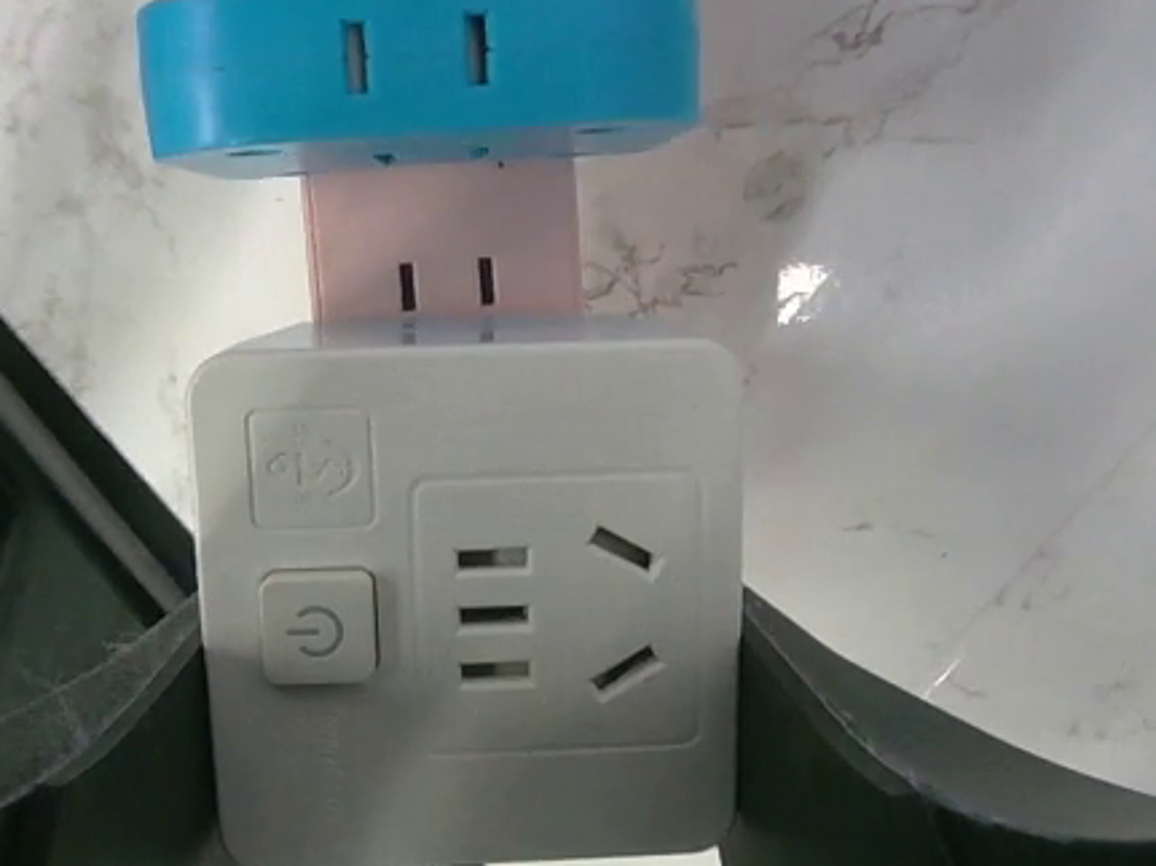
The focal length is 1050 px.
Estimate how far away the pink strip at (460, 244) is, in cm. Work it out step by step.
Physical span ≈ 3.5 cm
Opposite edges: (309, 254), (576, 237)
Span in pixels = √((576 - 309)² + (254 - 237)²) = 268 px
Depth = focal length · physical span / span in pixels = 1050 · 3.5 / 268 = 13.7 cm
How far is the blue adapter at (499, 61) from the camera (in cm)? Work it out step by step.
Physical span ≈ 6.1 cm
Opposite edges: (142, 87), (698, 48)
Span in pixels = √((698 - 142)² + (87 - 48)²) = 557 px
Depth = focal length · physical span / span in pixels = 1050 · 6.1 / 557 = 11.5 cm
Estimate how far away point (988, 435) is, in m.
0.187
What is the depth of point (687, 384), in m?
0.110
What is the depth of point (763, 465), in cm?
21.0
